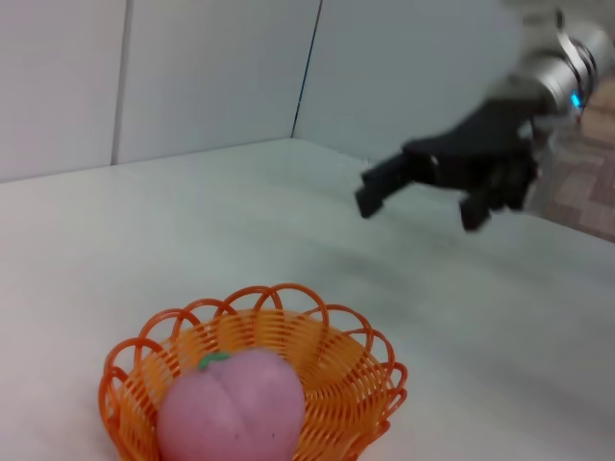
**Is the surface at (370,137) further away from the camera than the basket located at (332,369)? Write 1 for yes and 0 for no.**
1

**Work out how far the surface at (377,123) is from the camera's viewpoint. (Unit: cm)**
88.3

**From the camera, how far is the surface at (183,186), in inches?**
23.8

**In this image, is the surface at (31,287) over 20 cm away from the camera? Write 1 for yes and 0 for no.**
1

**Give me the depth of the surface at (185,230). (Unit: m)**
0.503

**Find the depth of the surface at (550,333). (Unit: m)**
0.473

